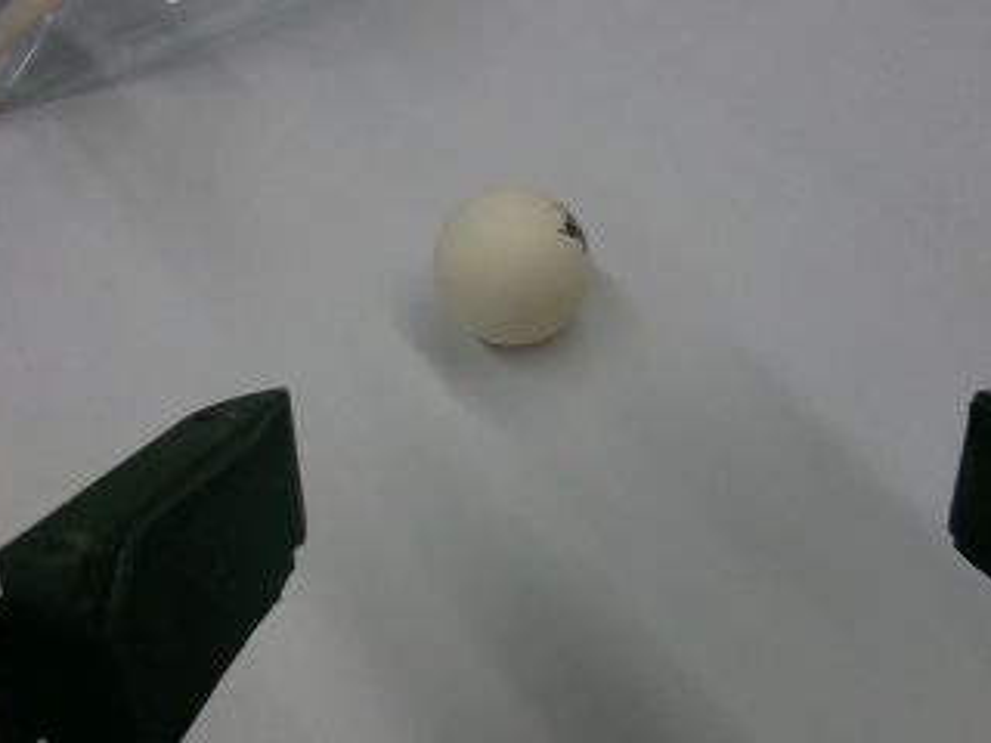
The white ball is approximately 1.5 inches in width.
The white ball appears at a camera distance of 6.1 inches.
